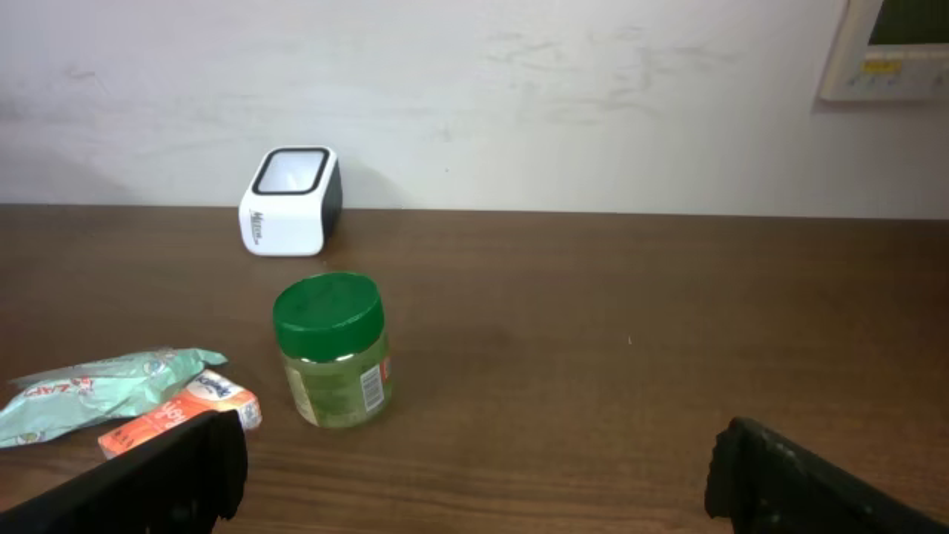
Query: In a sideways sweep starting at the far left edge of the camera view, does the gripper line up with the barcode after or before its current spot?
Result: before
Query: On a centred gripper, which side is a bumper pad against the jar least needed, left or right?
Result: right
